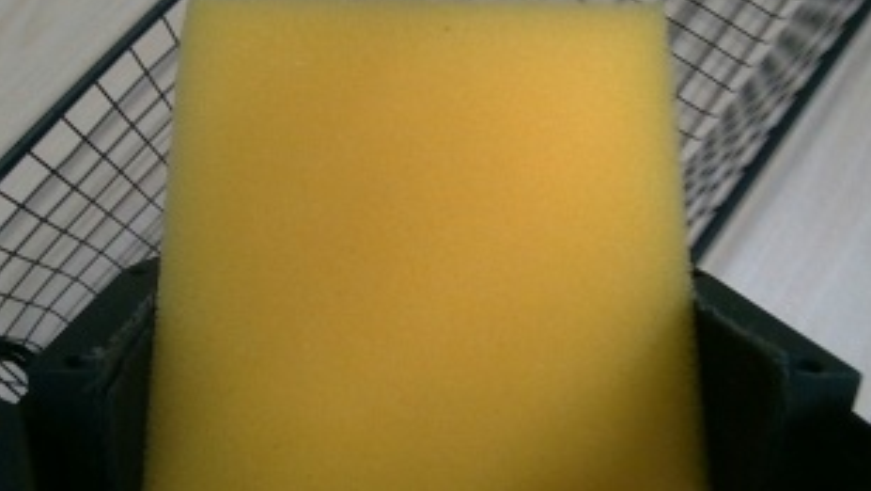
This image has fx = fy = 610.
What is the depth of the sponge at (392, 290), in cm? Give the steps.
Actual span ≈ 6.6 cm
Edges: (159, 290), (689, 290)
Span in the image = 689 - 159 = 530 px
Distance = focal length * actual span / span in the image = 610 * 6.6 / 530 = 7.6 cm
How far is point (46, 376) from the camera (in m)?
0.06
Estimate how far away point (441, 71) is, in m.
0.08
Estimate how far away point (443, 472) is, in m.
0.07
